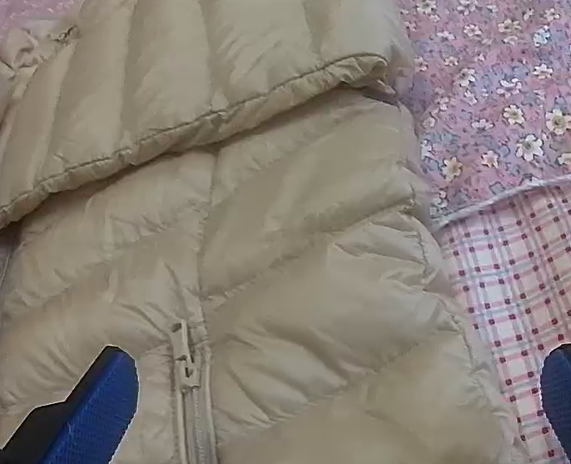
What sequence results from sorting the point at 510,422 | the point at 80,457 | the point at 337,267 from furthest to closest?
the point at 337,267
the point at 510,422
the point at 80,457

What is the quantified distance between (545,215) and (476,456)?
8.6cm

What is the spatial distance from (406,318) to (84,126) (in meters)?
0.176

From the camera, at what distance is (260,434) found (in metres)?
0.137

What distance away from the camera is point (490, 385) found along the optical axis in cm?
12.2

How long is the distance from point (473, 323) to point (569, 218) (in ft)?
0.169

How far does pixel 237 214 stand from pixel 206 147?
4.2 centimetres

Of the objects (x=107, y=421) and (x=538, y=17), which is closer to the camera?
(x=107, y=421)

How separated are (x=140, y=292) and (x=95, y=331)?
0.023 m

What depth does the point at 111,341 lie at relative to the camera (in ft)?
0.577

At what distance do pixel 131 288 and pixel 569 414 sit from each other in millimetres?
149

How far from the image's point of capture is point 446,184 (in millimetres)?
178

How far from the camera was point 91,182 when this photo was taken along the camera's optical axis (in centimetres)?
22.3

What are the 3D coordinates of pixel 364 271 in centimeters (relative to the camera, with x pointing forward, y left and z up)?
(14.6, -2.3, -1.1)

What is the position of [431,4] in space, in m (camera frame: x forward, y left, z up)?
(0.238, -0.073, 0.116)

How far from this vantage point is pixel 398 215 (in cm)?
15.2

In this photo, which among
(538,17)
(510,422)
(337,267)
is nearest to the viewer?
(510,422)

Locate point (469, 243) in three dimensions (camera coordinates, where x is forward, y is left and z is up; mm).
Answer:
(164, -61, -4)

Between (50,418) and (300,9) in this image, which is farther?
(300,9)

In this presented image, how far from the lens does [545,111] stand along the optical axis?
6.97 inches

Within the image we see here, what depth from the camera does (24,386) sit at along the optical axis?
0.597 ft

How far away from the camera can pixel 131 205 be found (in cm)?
20.6

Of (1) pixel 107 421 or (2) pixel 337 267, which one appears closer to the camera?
(1) pixel 107 421
